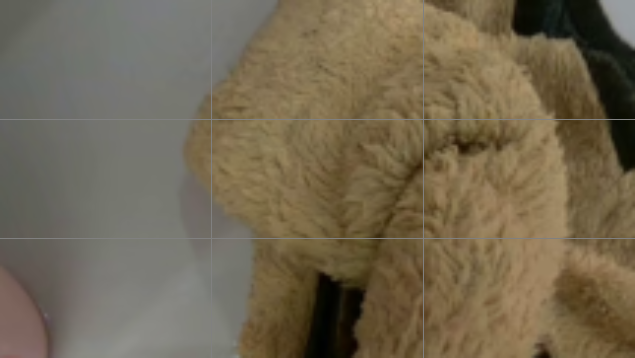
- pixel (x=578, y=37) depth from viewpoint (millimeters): 166
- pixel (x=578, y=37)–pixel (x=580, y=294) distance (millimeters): 72
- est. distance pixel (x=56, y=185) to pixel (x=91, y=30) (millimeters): 47
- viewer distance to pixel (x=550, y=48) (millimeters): 155
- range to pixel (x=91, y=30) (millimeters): 190
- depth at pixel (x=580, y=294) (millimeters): 144
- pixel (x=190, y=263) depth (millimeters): 177
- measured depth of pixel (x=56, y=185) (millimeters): 183
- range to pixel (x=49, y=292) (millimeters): 178
